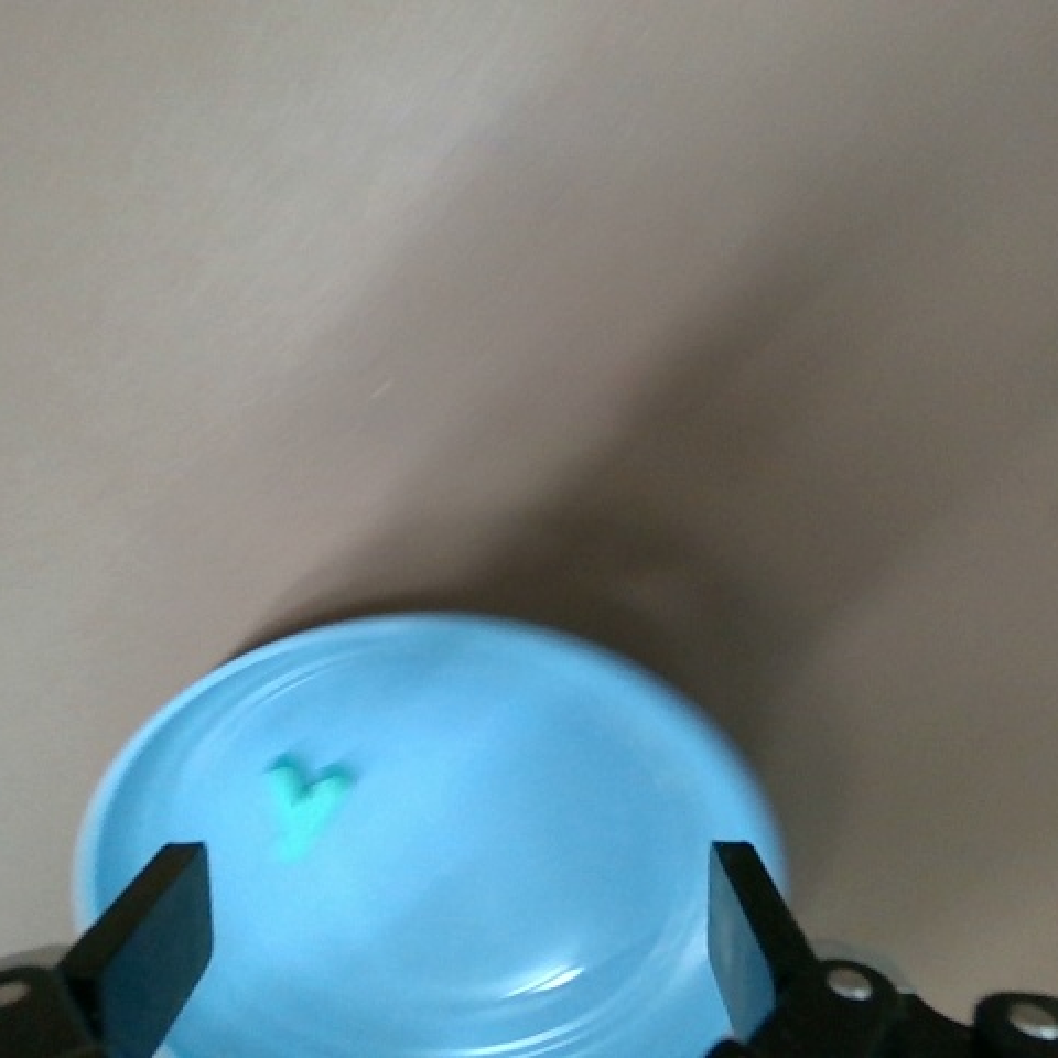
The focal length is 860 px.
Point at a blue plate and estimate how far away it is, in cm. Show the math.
Pixel: (457, 816)
Edges: (82, 836), (776, 836)
Apparent size = 776 − 82 = 694 px
Real size ≈ 19.1 cm
Depth = focal length × real size ÷ apparent size = 860 × 19.1 ÷ 694 = 23.7 cm
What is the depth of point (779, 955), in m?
0.114
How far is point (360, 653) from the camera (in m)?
0.229
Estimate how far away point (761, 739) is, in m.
0.252
